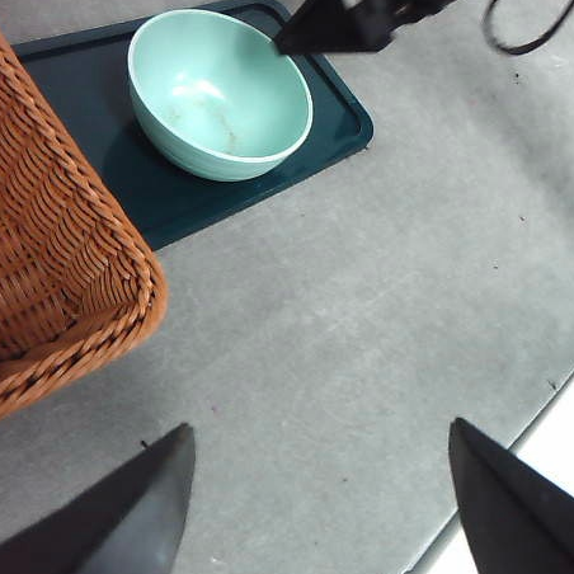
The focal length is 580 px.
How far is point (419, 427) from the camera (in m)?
0.397
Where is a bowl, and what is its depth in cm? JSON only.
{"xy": [222, 104], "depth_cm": 43.0}
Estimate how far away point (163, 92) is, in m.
0.402
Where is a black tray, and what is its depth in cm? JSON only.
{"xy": [79, 70], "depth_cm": 39.5}
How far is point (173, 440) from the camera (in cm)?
11.1
